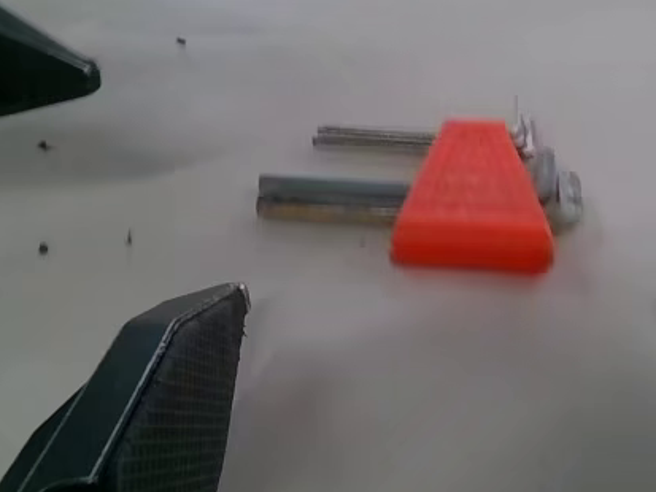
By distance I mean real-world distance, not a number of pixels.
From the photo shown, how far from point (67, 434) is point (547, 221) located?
8.9cm

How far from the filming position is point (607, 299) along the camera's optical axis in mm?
110

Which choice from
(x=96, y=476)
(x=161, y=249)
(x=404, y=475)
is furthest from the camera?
(x=161, y=249)

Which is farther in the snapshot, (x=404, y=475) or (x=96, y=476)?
(x=404, y=475)

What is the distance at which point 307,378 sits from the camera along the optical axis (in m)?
0.103

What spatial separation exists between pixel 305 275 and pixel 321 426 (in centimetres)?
3.3

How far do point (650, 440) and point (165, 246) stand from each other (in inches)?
3.69

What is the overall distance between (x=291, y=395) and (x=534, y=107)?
100 mm

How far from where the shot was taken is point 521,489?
8.5cm

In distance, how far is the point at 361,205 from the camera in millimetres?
132

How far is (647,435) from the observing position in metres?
0.086

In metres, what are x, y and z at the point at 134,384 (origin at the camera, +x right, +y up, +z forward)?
(-0.021, -0.015, 0.068)

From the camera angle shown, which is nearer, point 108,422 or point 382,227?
point 108,422

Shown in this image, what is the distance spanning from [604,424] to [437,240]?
44 mm

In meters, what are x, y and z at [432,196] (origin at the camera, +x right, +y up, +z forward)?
(0.021, 0.010, 0.123)

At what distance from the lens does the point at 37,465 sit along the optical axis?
0.060 meters

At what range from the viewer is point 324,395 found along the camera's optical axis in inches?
3.94

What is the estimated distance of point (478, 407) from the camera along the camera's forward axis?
0.096m

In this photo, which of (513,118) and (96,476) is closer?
(96,476)

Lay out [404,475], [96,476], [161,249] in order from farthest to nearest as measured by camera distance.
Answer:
[161,249]
[404,475]
[96,476]

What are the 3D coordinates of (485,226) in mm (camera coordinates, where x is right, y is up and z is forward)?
(29, 4, 115)

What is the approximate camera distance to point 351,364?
0.104 meters
